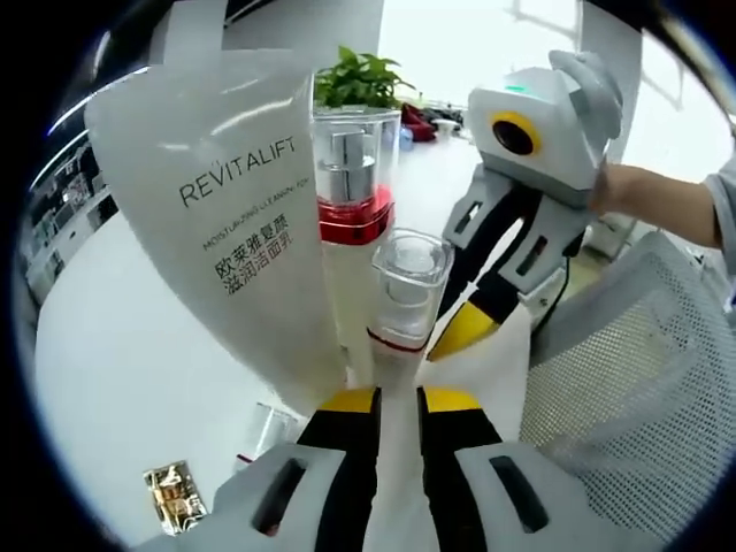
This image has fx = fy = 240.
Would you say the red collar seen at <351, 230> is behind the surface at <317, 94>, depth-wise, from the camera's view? no
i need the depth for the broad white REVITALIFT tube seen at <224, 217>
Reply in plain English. In this image, the depth of the broad white REVITALIFT tube seen at <224, 217> is roughly 39 mm.
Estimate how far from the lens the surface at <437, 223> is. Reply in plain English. From the viewpoint of this photo, the surface at <437, 223> is 338 mm away.
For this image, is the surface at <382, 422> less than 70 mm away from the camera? no
